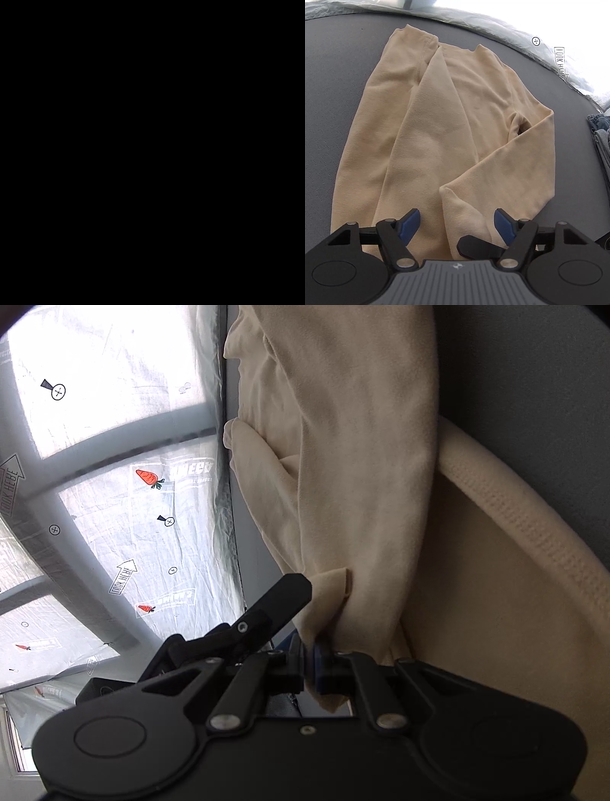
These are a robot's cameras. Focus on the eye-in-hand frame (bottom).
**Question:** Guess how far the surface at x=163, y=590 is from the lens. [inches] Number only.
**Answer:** 30.5

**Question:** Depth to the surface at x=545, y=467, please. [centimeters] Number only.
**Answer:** 6.6

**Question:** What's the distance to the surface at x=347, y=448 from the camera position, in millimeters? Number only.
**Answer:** 120

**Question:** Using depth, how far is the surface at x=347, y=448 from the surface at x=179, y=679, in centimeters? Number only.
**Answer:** 11.4

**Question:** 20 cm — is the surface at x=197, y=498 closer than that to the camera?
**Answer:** No.

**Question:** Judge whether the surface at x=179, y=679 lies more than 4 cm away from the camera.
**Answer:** Yes.

